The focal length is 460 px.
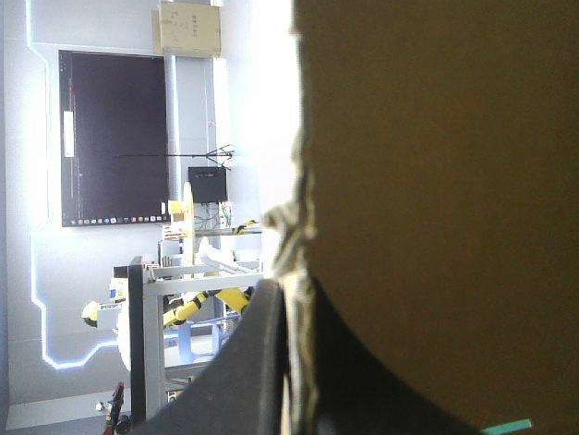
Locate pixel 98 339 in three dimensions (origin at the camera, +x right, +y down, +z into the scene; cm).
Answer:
(-228.1, 145.2, 557.0)

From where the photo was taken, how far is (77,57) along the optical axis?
5.245 metres

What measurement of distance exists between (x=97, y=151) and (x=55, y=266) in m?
1.413

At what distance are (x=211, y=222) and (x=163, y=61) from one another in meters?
2.068

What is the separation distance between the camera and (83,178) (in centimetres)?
533.8

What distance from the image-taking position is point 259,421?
6.3cm

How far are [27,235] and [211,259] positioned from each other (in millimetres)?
3778

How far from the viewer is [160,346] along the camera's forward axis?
1.857 metres

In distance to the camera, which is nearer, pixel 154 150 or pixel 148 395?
pixel 148 395

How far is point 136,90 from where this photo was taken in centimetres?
545.7

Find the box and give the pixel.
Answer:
(438, 179)

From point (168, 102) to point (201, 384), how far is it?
589.4cm

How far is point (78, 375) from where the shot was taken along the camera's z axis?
5.526m

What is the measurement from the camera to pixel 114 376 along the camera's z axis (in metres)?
5.640

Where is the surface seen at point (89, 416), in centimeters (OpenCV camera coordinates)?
(-230.3, 227.9, 541.9)

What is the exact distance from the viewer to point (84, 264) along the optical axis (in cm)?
545.3

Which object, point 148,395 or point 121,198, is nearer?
point 148,395
